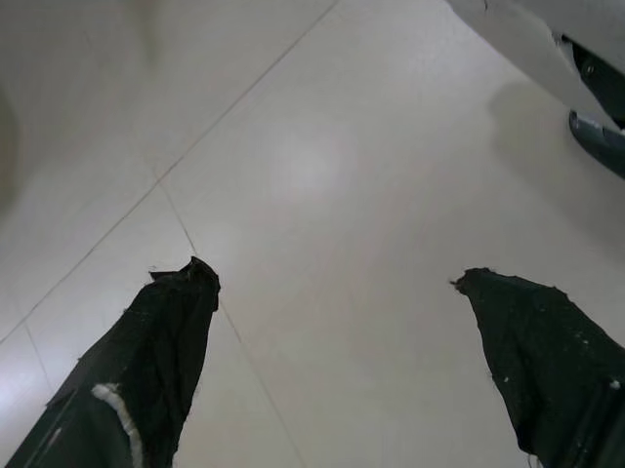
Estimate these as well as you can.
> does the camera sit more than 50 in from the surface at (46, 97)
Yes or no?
No.
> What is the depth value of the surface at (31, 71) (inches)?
34.1 in.
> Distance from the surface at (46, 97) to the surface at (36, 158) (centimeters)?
13.5 cm.
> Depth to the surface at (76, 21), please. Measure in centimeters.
79.2 cm.
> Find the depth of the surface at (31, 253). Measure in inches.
35.8 in.
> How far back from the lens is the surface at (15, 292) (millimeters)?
972 mm.
